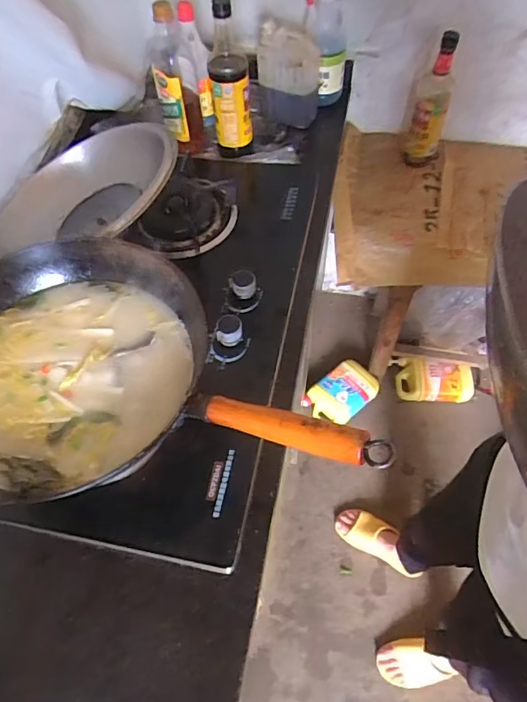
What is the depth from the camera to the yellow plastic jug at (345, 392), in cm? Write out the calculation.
Edges: (313, 417), (366, 369)
Real span parallel to the image plane ≈ 21.6 cm
Span in the image = √((366 − 313)² + (417 − 369)²) = 72 px
Focal length ≈ 490 px
Depth = focal length × real span ÷ span in the image = 490 × 21.6 ÷ 72 = 147.0 cm
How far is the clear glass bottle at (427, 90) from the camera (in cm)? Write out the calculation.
Edges: (449, 30), (415, 166)
Real span parallel to the image plane ≈ 29.2 cm
Span in the image = √((449 − 415)² + (166 − 30)²) = 140 px
Depth = focal length × real span ÷ span in the image = 490 × 29.2 ÷ 140 = 102.2 cm
